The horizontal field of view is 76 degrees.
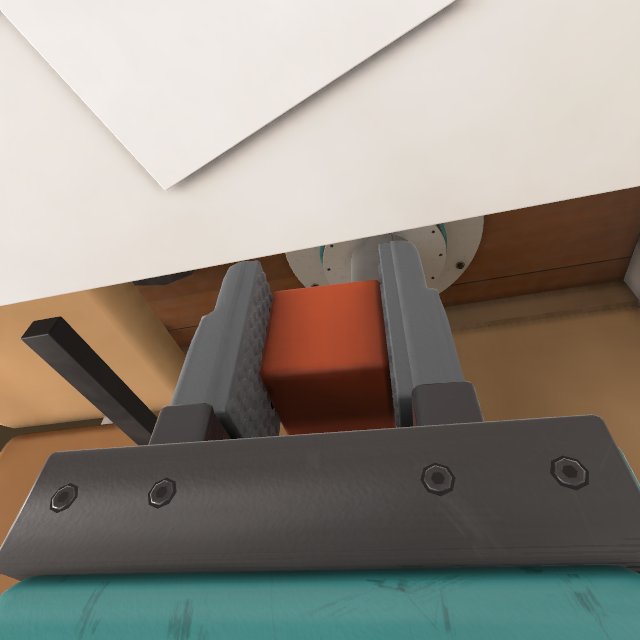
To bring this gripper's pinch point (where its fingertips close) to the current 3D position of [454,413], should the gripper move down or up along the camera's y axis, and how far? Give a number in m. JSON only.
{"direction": "down", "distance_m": 0.023}

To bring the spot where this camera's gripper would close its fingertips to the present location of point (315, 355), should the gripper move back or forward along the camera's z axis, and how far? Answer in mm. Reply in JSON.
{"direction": "back", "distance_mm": 25}

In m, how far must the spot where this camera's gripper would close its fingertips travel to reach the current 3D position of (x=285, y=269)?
1.138

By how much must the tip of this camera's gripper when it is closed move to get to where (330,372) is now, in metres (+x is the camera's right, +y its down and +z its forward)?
(0.000, 0.020, -0.028)

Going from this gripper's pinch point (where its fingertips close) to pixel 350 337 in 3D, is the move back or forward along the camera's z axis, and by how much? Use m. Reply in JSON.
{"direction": "back", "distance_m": 0.023}

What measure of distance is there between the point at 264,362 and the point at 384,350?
3.1 cm

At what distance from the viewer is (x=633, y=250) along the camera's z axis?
1.171m

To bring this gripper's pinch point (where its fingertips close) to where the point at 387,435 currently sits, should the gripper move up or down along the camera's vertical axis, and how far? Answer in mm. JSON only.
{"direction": "down", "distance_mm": 25}

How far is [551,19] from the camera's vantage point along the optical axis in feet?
0.559

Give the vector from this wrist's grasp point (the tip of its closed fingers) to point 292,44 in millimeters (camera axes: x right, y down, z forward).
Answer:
(-14, -110, 43)

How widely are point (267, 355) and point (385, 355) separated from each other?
1.23 inches

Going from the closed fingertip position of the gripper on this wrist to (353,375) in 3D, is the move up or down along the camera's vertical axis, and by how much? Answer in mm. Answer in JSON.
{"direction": "down", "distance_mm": 21}

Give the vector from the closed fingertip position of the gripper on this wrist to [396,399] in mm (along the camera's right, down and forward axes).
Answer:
(13, 23, -48)

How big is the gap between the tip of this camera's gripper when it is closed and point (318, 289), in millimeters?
8

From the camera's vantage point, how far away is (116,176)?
225 millimetres

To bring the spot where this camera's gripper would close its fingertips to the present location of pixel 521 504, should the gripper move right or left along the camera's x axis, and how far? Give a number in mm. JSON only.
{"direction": "right", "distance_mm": 24}

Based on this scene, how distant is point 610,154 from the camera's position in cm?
20.9

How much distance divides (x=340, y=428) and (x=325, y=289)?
42 millimetres

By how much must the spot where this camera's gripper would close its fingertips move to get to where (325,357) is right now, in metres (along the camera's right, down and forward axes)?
(-0.001, 0.016, -0.026)

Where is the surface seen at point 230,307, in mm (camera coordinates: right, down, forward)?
(-23, -3, 106)
